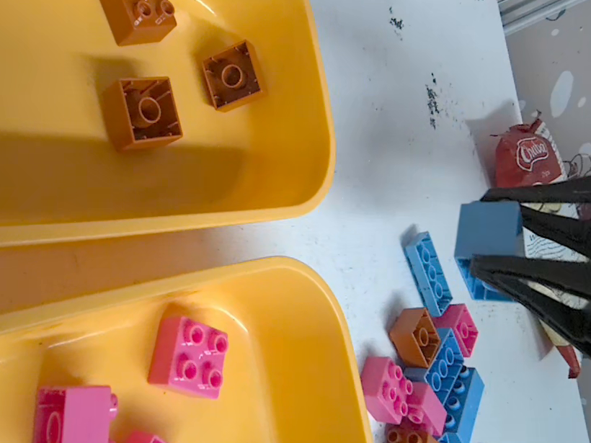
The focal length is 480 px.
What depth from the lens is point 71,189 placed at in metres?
0.224

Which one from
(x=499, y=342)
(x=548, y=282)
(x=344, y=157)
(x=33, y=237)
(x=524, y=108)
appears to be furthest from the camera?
(x=524, y=108)

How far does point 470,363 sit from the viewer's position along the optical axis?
0.510m

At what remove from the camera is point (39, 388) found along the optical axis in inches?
7.83

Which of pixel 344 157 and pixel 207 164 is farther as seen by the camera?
pixel 344 157

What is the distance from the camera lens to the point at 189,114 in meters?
0.289

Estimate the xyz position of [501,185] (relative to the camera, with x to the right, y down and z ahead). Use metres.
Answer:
(0.236, -0.042, 0.618)

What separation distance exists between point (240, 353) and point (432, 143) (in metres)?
0.344

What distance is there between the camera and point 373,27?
492 millimetres

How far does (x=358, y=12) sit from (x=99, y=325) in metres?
0.378

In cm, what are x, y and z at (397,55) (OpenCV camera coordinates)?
(10.1, -16.2, 51.7)

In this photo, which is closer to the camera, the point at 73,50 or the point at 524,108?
the point at 73,50

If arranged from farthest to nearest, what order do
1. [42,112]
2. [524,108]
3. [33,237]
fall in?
[524,108] → [42,112] → [33,237]

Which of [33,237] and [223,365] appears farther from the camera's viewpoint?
[223,365]

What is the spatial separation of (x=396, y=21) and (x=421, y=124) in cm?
10.8

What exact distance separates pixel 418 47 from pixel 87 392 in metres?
0.498

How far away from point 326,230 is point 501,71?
512 millimetres

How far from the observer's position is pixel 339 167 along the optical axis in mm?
403

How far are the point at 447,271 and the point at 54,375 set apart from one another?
1.304 feet

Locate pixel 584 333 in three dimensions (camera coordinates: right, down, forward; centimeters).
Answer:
(15.3, 5.6, 29.5)

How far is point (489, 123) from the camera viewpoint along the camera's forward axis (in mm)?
675

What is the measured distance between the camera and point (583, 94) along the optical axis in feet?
2.573

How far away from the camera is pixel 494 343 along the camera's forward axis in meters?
0.560
